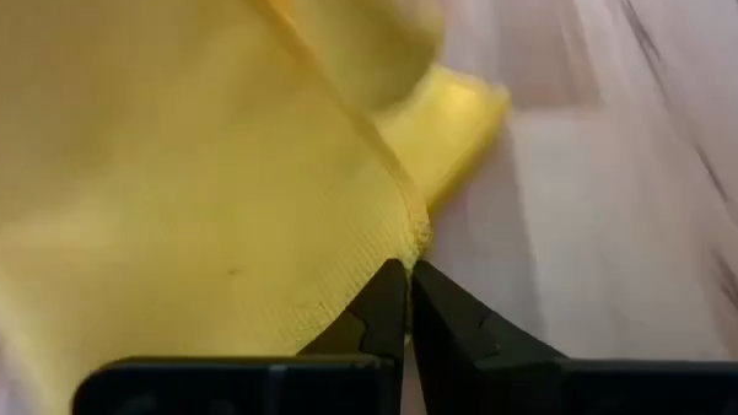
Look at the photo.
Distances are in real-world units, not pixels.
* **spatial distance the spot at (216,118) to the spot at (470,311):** 118 mm
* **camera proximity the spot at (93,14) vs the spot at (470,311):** the spot at (470,311)
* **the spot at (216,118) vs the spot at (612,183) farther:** the spot at (216,118)
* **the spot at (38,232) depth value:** 139 mm
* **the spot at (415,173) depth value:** 130 mm
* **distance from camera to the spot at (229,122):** 147 mm
